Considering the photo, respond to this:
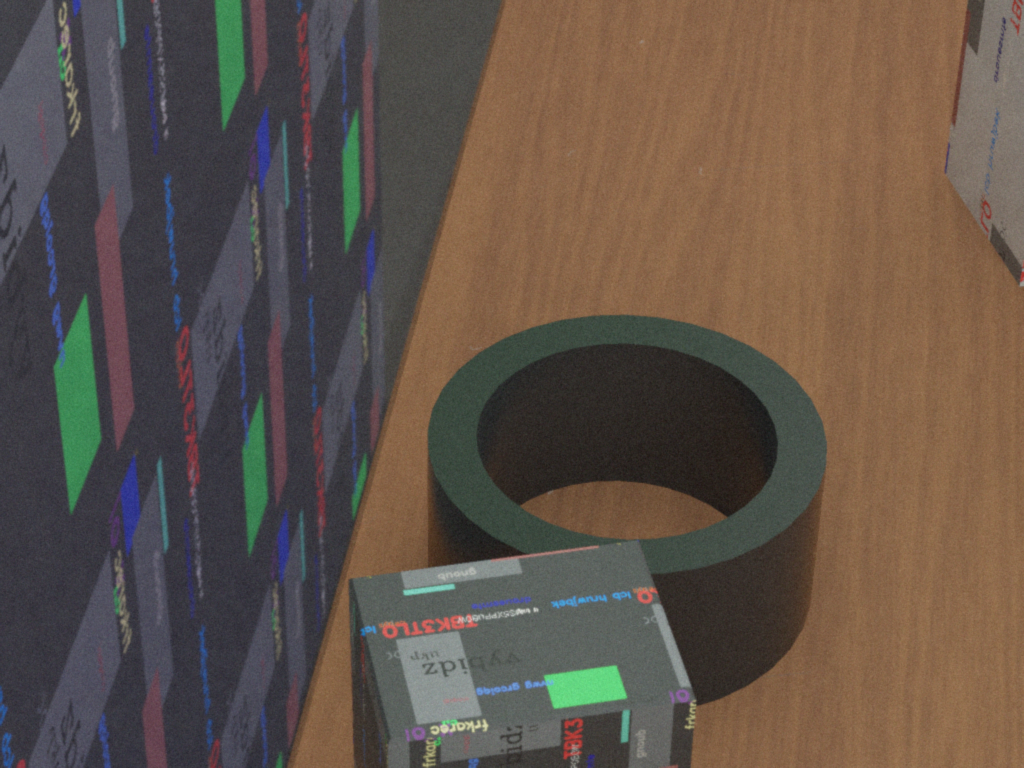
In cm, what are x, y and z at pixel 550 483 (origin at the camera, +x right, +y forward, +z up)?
(1.0, 76.5, -2.7)

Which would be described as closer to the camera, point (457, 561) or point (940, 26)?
point (457, 561)

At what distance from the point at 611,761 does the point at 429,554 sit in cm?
13.2

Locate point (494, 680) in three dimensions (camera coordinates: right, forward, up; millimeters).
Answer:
(-4, 601, -63)

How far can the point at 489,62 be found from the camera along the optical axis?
931 mm

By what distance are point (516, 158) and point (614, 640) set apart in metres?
0.306

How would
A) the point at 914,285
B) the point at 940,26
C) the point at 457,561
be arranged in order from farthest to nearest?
1. the point at 940,26
2. the point at 914,285
3. the point at 457,561

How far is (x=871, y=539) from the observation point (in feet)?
2.472

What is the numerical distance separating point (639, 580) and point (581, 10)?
37.2cm

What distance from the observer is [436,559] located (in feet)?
2.346

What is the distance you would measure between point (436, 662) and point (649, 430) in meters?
0.168

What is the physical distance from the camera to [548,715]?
1.948ft

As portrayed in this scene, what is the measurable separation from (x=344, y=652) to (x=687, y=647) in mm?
90

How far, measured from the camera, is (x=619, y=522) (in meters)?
0.757

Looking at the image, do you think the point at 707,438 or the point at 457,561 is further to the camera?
the point at 707,438

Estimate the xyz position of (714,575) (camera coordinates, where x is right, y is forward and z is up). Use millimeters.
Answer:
(49, 677, -46)

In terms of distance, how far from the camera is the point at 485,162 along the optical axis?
88.7 cm

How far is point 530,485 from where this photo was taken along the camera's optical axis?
0.761m

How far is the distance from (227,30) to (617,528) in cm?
82.0

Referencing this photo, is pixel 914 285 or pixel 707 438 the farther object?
pixel 914 285

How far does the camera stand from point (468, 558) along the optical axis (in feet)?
2.278

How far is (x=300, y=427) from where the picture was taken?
1.870 metres

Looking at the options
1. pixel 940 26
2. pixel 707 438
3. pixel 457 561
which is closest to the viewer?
pixel 457 561
